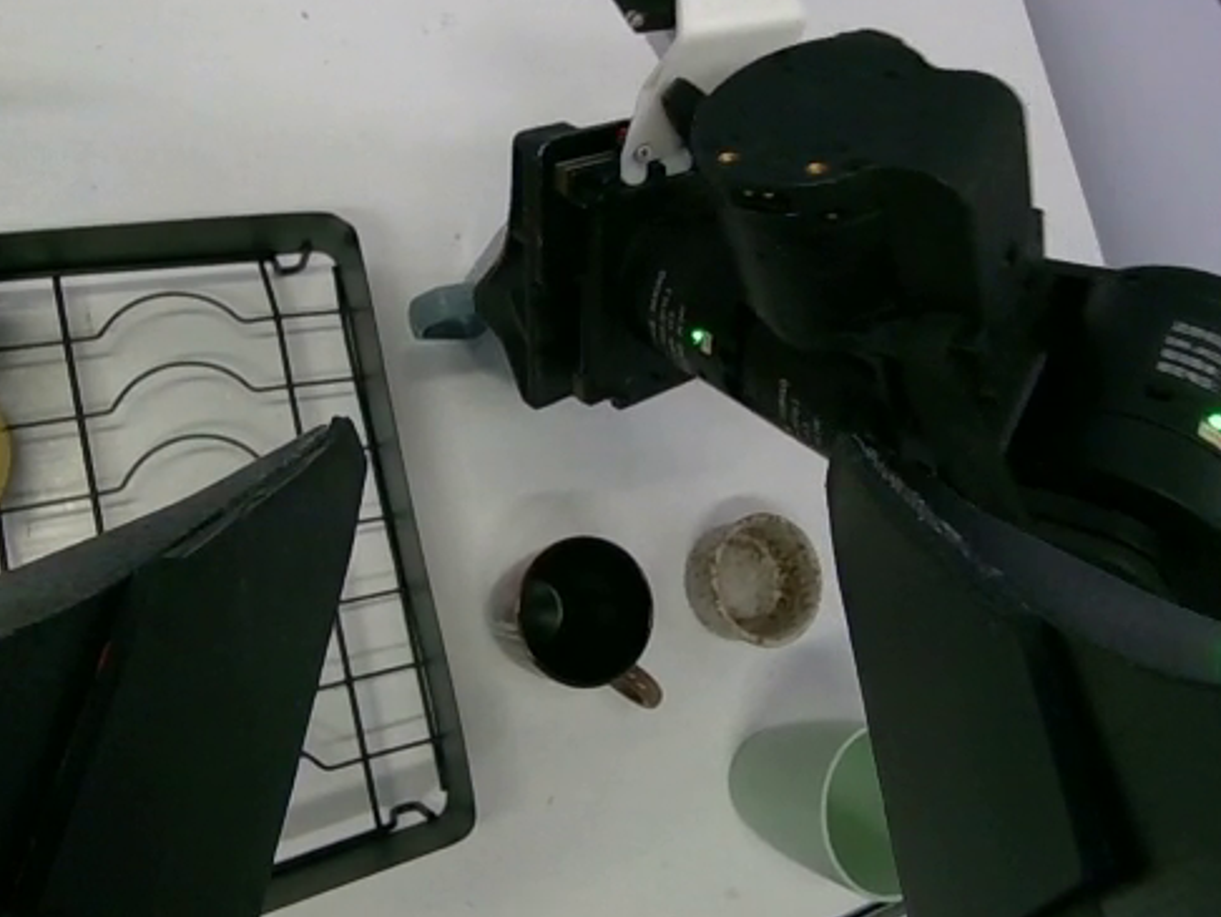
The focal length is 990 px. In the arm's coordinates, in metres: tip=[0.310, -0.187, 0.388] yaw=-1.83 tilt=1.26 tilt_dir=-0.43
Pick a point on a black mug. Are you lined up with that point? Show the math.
Black mug: at (579, 614)
Where the gripper would land if lowered vertically: (268, 599)
Error right in the image ~ 0.147 m
Error up in the image ~ -0.003 m
Image right, in the arm's axes = (cos(yaw), sin(yaw)) = (cos(-1.83), sin(-1.83)) = (-0.256, -0.967)
Image up, in the arm's axes = (-sin(yaw), cos(yaw)) = (0.967, -0.256)
Move = error right * image right + error up * image up = 0.147 * (-0.256, -0.967) + (-0.003) * (0.967, -0.256) = (-0.041, -0.141) m
Goal = tip + move = (0.310, -0.187) + (-0.041, -0.141) = (0.269, -0.328) m
Distance to move = sqrt((-0.041)**2 + (-0.141)**2) = 0.147 m
Lined up (within 0.02 m)? 0.147 >= 0.02, so no
